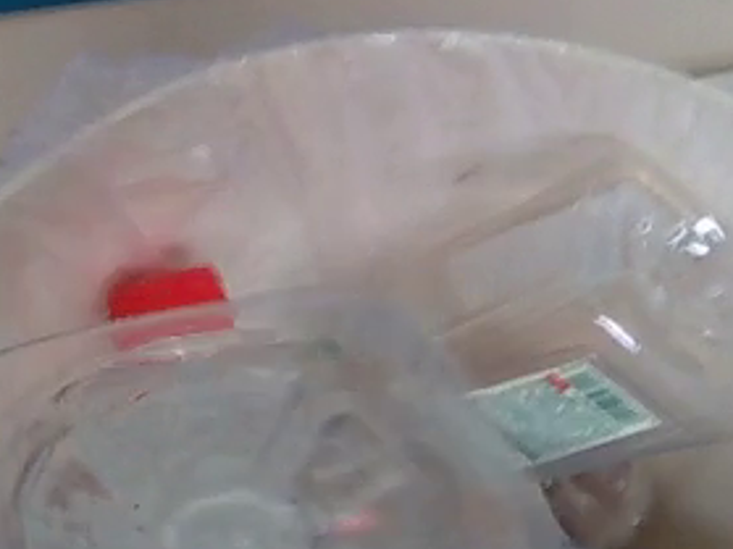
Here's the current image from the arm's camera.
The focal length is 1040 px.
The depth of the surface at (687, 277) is 28.4 centimeters.
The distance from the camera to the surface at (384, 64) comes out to 23.5 centimeters.
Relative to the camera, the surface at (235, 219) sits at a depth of 26.1 centimeters.
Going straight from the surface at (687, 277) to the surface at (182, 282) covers 13.3 centimeters.
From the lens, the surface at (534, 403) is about 26.0 centimeters away.
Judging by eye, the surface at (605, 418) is 25.4 centimeters from the camera.
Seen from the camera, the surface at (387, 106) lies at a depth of 24.6 centimeters.
